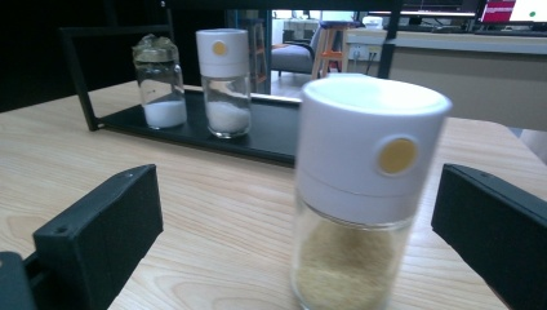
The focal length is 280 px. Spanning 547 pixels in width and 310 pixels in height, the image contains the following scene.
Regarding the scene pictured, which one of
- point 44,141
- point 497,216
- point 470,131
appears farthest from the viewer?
point 470,131

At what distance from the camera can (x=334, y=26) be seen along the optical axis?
209.8cm

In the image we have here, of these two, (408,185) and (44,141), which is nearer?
(408,185)

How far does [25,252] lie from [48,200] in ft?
0.225

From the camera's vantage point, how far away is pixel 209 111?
35.4cm

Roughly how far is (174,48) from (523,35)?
1.825 meters

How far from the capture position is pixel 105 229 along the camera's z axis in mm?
64

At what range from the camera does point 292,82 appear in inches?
142.42

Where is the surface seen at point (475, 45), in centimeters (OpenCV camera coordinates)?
(97.2, -52.1, 133.3)

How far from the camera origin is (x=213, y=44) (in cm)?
30.6

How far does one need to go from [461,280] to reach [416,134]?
152 millimetres

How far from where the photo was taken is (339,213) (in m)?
0.116

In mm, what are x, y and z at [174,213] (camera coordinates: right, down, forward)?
(-86, 52, 247)

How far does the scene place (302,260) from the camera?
144mm

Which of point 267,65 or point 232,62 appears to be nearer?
point 232,62

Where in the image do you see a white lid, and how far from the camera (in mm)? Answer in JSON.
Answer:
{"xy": [223, 57], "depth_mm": 312}

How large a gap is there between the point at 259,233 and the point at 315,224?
0.110m

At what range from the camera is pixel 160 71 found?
361 mm
